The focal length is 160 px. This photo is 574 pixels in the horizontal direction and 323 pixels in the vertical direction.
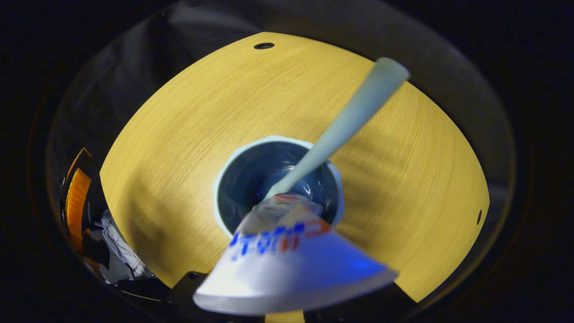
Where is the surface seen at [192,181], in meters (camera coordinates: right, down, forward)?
(-0.157, 0.036, 0.221)

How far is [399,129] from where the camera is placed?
0.783 feet

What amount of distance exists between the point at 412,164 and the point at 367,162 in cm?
10.3

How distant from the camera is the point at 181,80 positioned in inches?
12.88

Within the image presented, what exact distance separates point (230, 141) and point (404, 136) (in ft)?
1.048

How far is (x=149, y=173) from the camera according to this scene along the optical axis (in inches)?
9.11

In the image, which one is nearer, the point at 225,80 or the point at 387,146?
the point at 387,146

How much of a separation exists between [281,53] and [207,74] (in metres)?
0.210

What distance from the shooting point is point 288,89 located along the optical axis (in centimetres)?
27.4

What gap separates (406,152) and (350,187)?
145 mm

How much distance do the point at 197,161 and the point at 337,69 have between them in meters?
0.374

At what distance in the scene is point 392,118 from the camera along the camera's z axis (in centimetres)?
24.7

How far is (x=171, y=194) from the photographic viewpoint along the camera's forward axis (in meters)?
0.214

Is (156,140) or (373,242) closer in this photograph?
(373,242)

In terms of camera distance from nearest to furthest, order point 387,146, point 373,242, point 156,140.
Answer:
point 373,242, point 387,146, point 156,140

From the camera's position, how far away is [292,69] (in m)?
0.298

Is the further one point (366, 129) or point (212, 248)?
point (366, 129)

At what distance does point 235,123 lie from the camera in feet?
0.826

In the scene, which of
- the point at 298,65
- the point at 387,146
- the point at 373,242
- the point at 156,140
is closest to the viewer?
the point at 373,242

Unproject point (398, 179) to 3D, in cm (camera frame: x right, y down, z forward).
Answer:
(18.5, 3.0, 20.8)

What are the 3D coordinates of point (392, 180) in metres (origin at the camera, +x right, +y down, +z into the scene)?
(0.171, 0.032, 0.208)

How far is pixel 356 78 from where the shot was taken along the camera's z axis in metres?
0.285

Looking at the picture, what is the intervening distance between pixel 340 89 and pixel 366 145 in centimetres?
14.3
